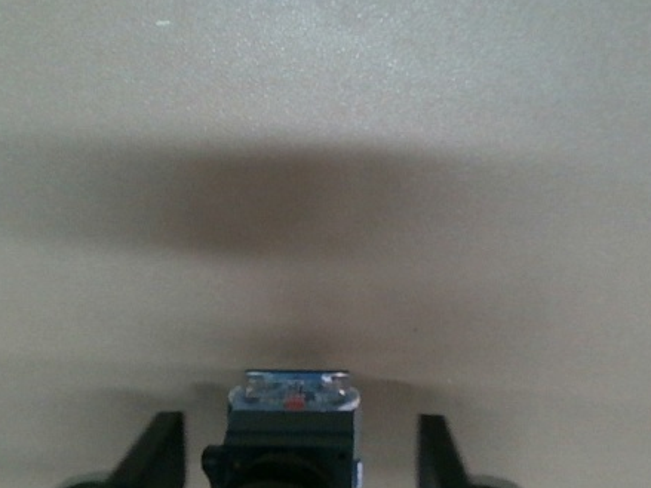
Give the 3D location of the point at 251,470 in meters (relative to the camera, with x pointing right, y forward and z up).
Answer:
(-0.016, 0.124, -0.049)

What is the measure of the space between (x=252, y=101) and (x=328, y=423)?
88 millimetres

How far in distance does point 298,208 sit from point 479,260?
0.056 meters

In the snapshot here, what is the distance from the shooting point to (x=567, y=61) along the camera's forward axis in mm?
158

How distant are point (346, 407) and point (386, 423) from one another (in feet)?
0.103

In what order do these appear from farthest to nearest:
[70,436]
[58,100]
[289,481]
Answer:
[70,436]
[58,100]
[289,481]

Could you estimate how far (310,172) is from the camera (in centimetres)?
16.4

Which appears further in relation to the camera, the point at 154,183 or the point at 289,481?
the point at 154,183

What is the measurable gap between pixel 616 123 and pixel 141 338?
0.153 m

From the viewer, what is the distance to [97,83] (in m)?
0.158

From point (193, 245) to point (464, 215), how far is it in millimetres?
79

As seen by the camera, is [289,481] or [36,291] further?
[36,291]

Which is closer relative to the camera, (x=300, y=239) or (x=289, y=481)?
(x=289, y=481)

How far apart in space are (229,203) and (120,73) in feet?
0.151

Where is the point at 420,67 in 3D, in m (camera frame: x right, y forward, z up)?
(0.026, 0.158, 0.049)

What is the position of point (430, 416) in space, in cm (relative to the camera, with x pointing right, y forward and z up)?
(2.7, 14.9, -4.5)

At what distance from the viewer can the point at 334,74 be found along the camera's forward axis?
0.158 m

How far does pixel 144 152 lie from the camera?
162 millimetres

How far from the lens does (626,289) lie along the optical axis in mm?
172

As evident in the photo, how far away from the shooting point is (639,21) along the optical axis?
0.156 metres

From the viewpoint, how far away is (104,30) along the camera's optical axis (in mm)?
155

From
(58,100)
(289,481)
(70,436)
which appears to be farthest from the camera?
(70,436)

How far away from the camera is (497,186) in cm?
16.5
